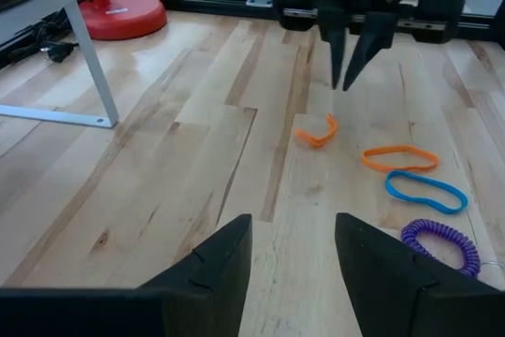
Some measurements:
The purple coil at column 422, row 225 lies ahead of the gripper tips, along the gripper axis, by 0.12 meters.
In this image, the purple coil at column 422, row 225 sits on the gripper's right.
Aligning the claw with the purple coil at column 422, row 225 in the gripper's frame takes 0.12 meters to the right and 0.07 meters down.
